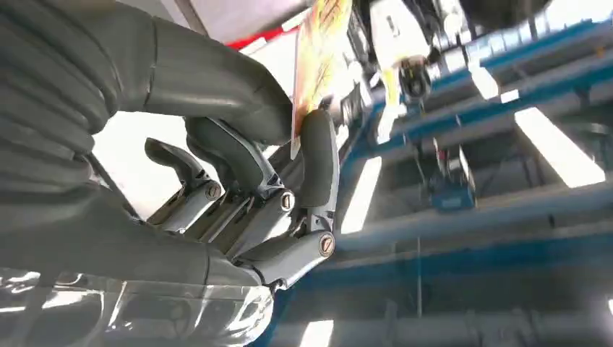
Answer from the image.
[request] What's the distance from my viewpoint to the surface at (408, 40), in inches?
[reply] 69.3 inches
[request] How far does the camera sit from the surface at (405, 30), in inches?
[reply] 68.4 inches
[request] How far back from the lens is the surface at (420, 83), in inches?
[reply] 78.7 inches
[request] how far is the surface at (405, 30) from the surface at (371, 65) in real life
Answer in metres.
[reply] 0.283 metres
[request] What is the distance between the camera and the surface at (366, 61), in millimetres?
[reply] 1949 millimetres
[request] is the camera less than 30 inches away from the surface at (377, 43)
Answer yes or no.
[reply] no
